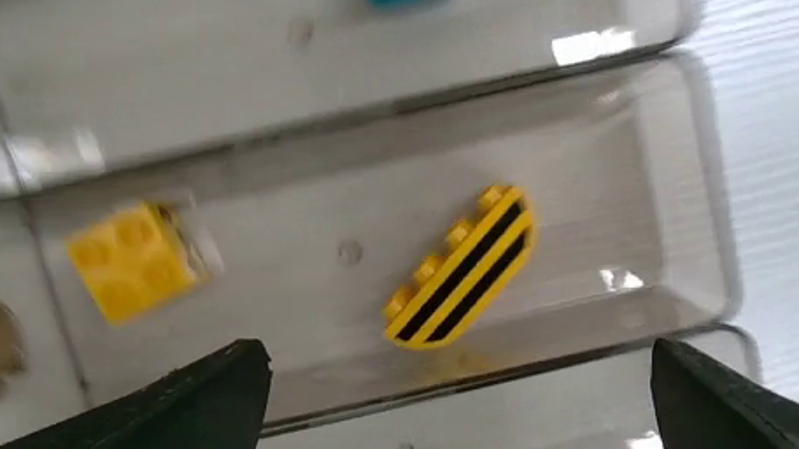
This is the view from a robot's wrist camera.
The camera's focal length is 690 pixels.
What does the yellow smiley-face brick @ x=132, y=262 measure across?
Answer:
3.4 centimeters
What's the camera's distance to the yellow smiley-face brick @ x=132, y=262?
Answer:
About 22.3 centimeters.
